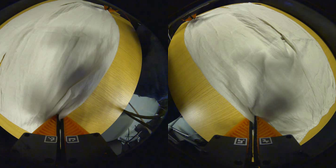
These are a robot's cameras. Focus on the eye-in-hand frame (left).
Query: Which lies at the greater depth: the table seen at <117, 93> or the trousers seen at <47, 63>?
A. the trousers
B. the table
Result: B.
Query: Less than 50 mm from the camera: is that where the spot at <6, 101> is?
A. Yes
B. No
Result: B.
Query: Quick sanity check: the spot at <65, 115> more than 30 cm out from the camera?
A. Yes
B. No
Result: B.
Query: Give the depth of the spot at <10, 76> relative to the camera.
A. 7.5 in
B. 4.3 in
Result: B.
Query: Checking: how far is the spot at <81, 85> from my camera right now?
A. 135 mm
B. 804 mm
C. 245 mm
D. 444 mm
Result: A.
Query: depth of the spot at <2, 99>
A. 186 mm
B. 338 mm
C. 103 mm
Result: C.
